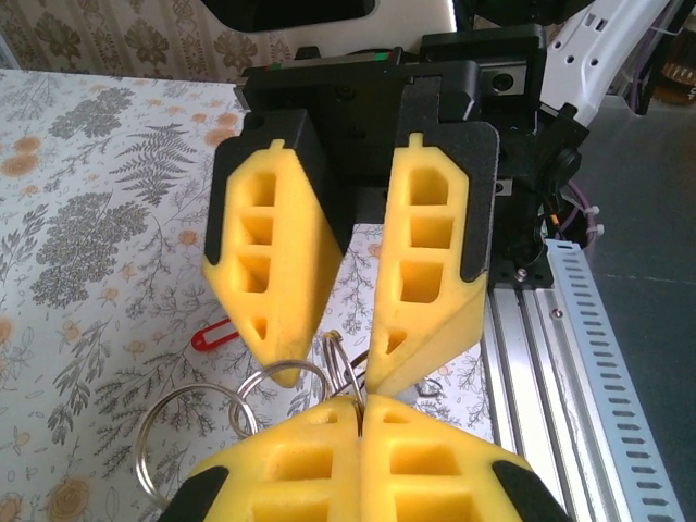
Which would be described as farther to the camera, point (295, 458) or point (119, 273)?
point (119, 273)

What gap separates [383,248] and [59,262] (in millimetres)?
441

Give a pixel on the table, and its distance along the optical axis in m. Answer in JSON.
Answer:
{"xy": [88, 216], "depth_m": 0.463}

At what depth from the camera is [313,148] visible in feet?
0.431

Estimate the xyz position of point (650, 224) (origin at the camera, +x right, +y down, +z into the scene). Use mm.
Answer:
(353, -44, 495)

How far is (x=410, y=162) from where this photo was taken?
0.105 metres

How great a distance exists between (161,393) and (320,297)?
274mm

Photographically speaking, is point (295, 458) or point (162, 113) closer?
point (295, 458)

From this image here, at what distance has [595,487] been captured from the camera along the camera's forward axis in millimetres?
318

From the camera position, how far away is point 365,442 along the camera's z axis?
70 millimetres

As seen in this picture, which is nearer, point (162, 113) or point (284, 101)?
point (284, 101)

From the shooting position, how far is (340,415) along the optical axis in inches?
3.18

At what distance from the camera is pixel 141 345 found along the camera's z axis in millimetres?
372

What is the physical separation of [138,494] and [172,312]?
15.2 cm

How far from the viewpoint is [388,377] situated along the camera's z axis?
3.90 inches

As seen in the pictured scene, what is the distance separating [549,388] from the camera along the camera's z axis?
0.366m

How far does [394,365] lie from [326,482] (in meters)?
0.041

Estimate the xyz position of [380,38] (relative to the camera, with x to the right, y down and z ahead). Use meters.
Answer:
(0.009, -0.068, 0.129)
